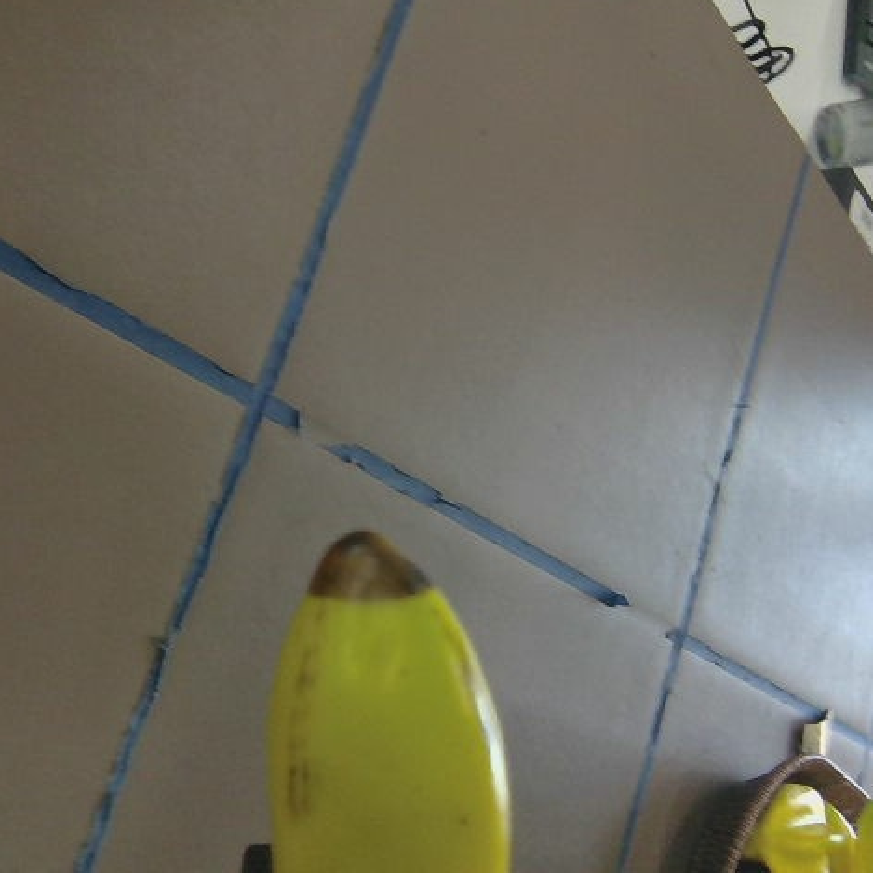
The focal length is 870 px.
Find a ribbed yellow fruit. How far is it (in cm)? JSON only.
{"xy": [388, 752], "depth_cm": 12.4}
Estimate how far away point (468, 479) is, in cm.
46.5
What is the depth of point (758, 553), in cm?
67.8
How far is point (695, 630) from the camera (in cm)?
62.4
